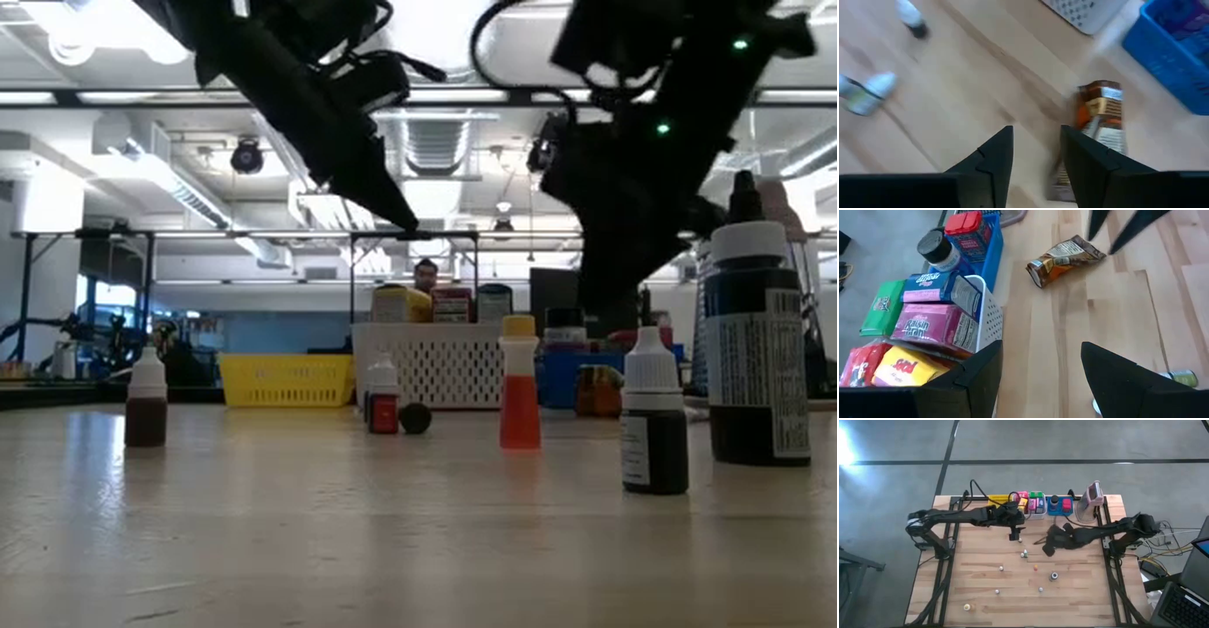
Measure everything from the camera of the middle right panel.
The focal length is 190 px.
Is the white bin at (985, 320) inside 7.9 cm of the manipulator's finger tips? No.
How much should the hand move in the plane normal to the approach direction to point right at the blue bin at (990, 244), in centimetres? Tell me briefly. Jog 6.9 cm to the left and 6.0 cm up.
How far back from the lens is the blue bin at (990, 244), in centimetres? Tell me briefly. Roughly 31.3 cm from the viewpoint.
